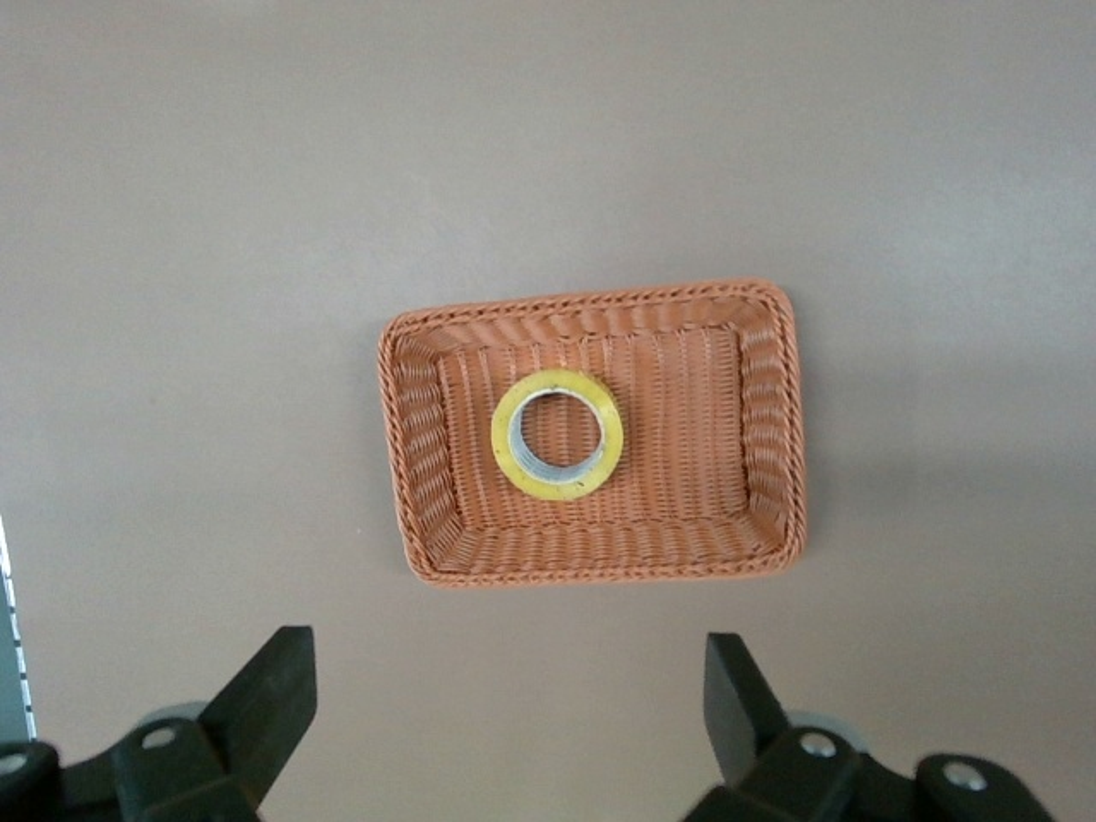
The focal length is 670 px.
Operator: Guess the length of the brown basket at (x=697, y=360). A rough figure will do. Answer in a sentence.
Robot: Along its longest axis, the brown basket at (x=697, y=360) measures 0.35 m.
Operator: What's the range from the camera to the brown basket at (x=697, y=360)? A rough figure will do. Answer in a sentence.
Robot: The brown basket at (x=697, y=360) appears at a camera distance of 0.59 m.
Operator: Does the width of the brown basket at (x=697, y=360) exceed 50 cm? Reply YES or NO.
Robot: NO
